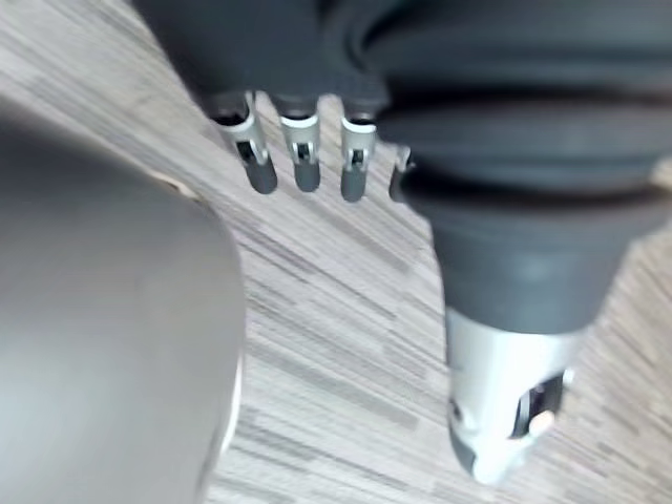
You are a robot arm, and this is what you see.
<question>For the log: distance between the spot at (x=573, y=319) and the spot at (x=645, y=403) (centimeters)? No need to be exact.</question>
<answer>Close to 151 cm.</answer>
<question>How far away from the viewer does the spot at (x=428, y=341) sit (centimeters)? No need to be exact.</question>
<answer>About 71 cm from the camera.</answer>
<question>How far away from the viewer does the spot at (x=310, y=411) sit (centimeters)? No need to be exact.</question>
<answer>About 57 cm from the camera.</answer>
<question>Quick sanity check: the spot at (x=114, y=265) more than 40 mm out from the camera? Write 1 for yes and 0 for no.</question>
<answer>1</answer>
